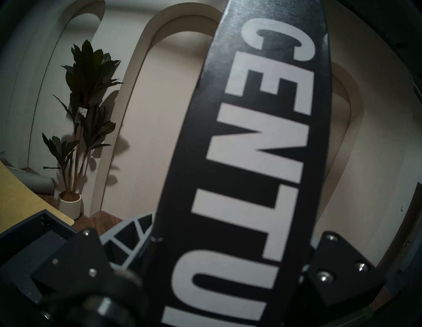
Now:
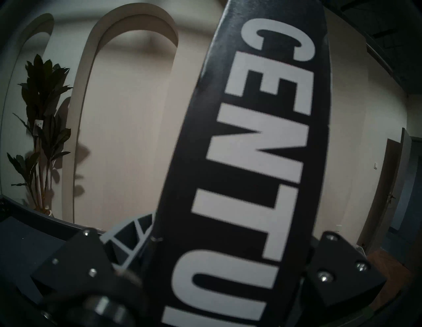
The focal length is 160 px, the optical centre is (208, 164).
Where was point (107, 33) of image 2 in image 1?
[162, 30]
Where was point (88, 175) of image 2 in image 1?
[124, 167]
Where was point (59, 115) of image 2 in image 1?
[105, 107]
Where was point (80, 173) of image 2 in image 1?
[116, 164]
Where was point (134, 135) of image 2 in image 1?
[175, 138]
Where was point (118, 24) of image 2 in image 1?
[174, 21]
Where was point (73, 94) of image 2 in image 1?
[121, 88]
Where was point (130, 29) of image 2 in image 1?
[186, 30]
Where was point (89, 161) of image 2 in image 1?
[127, 154]
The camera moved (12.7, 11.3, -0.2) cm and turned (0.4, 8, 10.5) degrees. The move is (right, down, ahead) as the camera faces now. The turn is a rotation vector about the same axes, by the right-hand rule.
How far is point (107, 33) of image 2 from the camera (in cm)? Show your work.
In image 1: (162, 30)
Lens distortion: too large to triangulate
Depth by eye ≈ 123.9 cm
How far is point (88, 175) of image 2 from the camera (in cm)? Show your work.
In image 1: (124, 167)
Lens distortion: too large to triangulate
Depth by eye ≈ 144.2 cm
